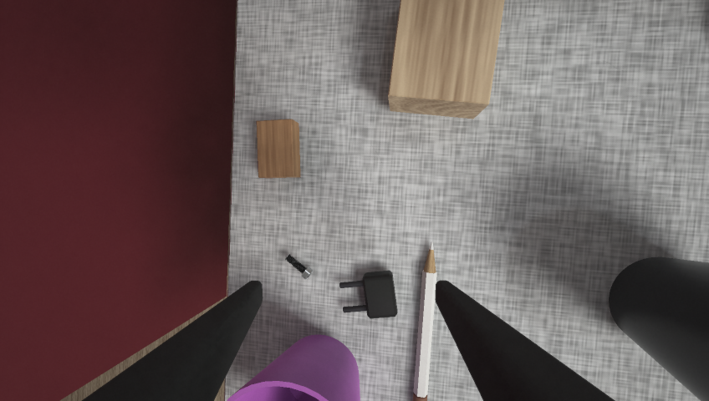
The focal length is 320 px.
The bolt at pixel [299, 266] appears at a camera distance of 24.8 centimetres.
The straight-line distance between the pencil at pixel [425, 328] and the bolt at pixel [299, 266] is 10.5 centimetres.
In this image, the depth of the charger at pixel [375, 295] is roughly 23.2 centimetres.
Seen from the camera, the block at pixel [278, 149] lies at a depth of 23.5 centimetres.
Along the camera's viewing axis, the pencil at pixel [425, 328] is 23.3 centimetres out.
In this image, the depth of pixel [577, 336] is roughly 22.8 centimetres.
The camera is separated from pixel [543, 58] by 22.3 centimetres.
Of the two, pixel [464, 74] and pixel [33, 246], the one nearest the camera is pixel [464, 74].
